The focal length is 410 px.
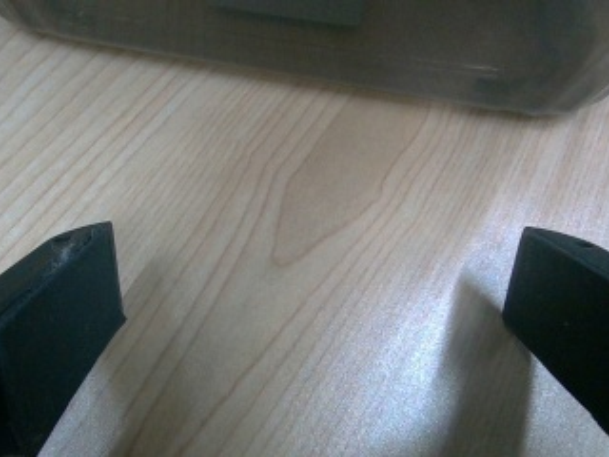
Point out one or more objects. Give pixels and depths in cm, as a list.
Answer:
- container wall (328, 46): 11.4 cm
- desk (252, 191): 11.1 cm

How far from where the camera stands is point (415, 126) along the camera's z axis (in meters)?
0.125

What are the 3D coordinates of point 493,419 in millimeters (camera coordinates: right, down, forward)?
(40, 41, 91)

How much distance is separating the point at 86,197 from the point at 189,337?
0.048 metres

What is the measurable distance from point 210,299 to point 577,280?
7.3cm

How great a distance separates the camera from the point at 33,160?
11.0 cm

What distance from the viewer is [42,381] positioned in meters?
0.061

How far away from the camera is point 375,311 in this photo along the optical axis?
0.100 metres

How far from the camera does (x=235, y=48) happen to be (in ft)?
0.396

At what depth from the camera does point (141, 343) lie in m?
0.092

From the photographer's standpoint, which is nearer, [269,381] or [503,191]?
[269,381]

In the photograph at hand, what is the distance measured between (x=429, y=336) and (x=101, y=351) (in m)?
0.073

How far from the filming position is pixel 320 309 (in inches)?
3.88

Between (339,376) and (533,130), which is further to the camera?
(533,130)

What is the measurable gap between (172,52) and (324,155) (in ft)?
0.191

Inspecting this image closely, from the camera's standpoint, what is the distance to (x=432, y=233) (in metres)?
0.110

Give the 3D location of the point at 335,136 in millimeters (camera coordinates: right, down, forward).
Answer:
(9, -27, 122)
